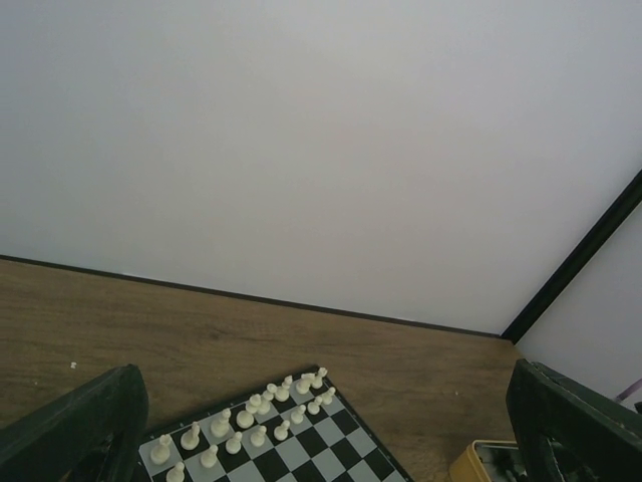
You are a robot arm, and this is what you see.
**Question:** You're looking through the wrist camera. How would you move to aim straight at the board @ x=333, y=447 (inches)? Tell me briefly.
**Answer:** 0.4 in right and 13.7 in down, then it's aligned.

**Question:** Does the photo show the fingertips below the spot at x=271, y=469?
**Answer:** No.

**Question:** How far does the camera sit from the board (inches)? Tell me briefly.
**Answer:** That's 18.5 in.

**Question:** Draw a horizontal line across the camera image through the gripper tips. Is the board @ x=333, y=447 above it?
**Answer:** No.

